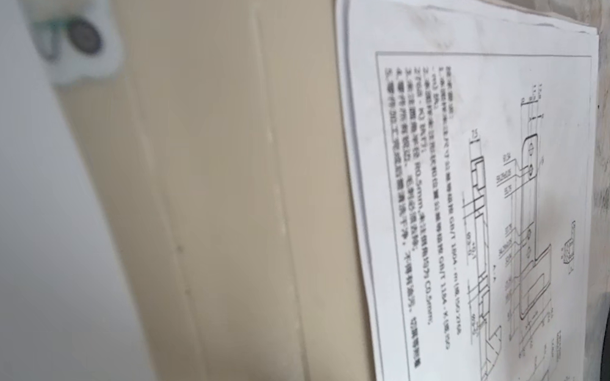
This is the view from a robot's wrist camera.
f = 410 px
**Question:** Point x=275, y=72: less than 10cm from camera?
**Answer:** yes

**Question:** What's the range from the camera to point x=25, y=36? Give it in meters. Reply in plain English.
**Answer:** Looking through the camera, point x=25, y=36 is about 0.054m away.

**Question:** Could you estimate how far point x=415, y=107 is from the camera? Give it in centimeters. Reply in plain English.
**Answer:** The estimated depth of point x=415, y=107 from the camera is 10.4cm.

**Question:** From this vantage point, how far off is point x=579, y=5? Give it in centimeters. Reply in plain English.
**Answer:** The distance from the camera to point x=579, y=5 is 22.7cm.

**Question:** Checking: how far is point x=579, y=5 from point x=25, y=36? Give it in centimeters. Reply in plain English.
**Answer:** From point x=579, y=5 to point x=25, y=36 it is 26.4cm.

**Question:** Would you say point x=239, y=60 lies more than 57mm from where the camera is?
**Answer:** yes

